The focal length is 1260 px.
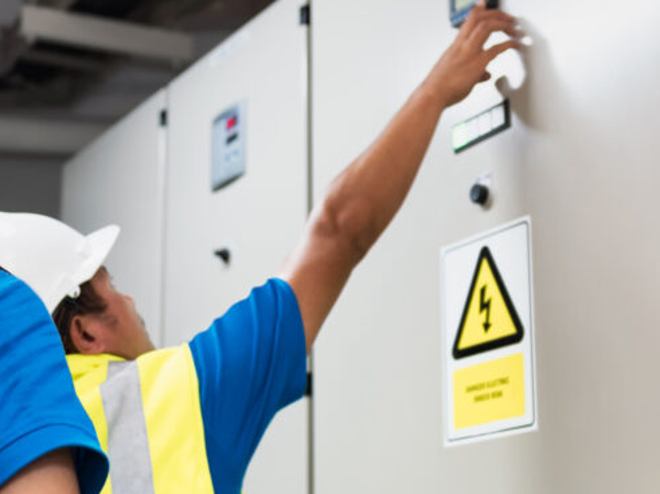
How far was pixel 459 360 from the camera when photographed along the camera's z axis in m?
2.12

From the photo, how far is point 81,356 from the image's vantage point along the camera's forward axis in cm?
184

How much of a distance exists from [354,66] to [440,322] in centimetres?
61

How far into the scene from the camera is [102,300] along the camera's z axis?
203 centimetres

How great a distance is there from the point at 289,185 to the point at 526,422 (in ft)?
3.01

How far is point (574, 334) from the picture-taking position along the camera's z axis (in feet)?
6.17

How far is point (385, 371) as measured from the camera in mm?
2302

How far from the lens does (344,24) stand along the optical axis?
255cm

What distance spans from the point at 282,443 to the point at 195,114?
95 centimetres

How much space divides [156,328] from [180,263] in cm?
20

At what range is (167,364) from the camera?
1.67 m

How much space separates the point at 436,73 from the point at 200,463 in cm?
79

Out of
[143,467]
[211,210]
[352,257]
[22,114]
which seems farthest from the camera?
[22,114]

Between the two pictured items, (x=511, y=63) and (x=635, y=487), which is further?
(x=511, y=63)

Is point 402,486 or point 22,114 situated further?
point 22,114

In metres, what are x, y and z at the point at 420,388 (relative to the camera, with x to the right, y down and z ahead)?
(0.15, 0.25, 2.21)

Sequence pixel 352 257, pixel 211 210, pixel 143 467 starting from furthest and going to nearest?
pixel 211 210
pixel 352 257
pixel 143 467

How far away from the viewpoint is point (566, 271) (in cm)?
191

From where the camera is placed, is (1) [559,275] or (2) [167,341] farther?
(2) [167,341]

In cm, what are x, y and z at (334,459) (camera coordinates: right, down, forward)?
(1, 40, 242)

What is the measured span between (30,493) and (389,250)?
140cm

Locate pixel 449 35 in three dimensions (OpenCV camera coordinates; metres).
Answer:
(0.21, -0.37, 2.23)

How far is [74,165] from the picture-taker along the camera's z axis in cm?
393
